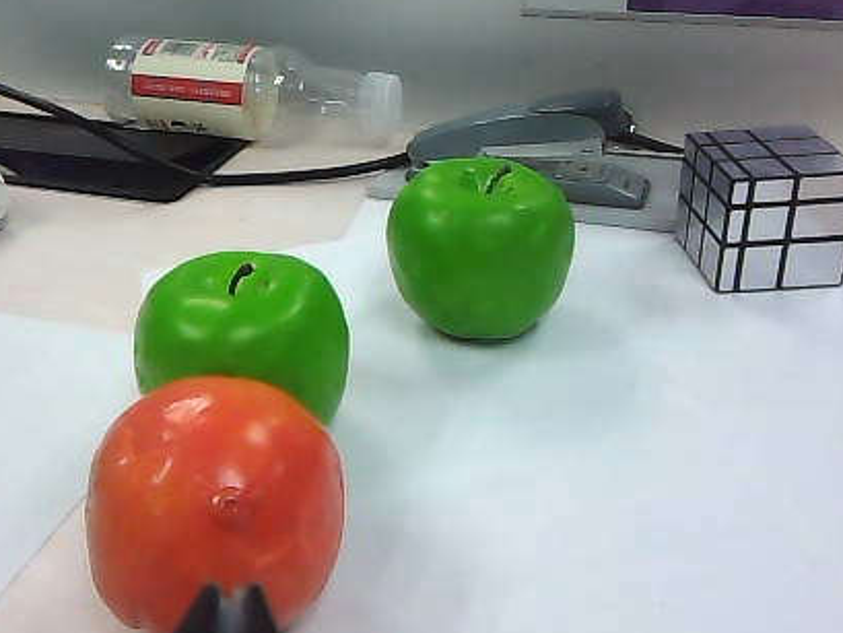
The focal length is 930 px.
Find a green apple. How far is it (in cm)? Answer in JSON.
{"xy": [481, 229], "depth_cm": 37.7}
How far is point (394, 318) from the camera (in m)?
0.435
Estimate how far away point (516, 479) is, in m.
0.335
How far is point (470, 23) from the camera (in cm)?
59.3
